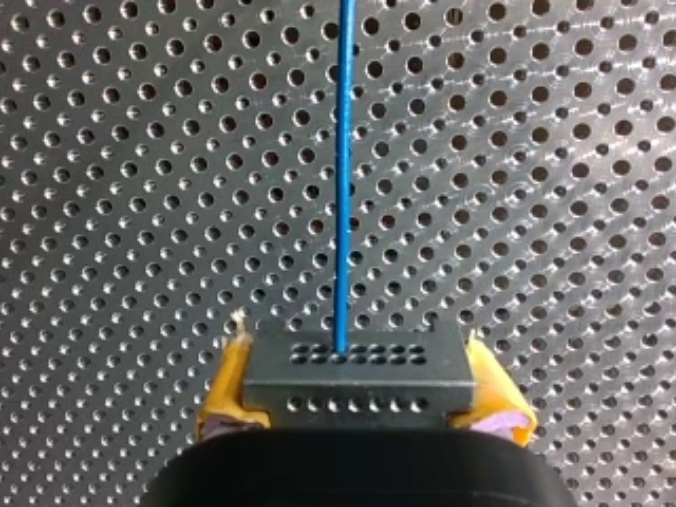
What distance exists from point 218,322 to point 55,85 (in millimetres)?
157

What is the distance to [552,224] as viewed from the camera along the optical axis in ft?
1.107

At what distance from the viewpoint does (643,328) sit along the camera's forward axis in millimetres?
352

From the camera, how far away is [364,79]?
0.323 metres

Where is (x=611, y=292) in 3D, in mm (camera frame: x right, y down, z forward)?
(150, 21, 347)

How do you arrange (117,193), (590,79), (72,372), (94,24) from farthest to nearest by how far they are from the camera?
(72,372) > (117,193) > (94,24) > (590,79)

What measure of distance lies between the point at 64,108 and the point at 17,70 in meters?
0.030

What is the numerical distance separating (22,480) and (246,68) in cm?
33.2

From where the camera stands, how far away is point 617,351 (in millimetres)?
359

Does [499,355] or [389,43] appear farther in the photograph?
[499,355]

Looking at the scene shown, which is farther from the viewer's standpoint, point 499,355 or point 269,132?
point 499,355

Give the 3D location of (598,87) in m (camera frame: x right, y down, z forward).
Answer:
(0.127, -0.081, 0.311)

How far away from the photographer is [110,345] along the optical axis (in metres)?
0.399

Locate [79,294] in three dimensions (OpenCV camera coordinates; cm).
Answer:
(-15.7, 2.5, 38.9)

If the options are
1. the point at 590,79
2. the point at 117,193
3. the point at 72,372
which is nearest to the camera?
the point at 590,79

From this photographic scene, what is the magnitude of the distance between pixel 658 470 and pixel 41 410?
1.301ft

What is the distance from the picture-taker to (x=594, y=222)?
335 millimetres

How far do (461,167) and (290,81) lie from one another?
9.9 cm

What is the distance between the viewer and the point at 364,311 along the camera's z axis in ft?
1.214

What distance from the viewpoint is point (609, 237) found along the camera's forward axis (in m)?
0.336

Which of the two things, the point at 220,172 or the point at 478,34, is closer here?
the point at 478,34

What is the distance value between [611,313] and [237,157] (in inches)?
8.88

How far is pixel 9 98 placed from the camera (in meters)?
0.350
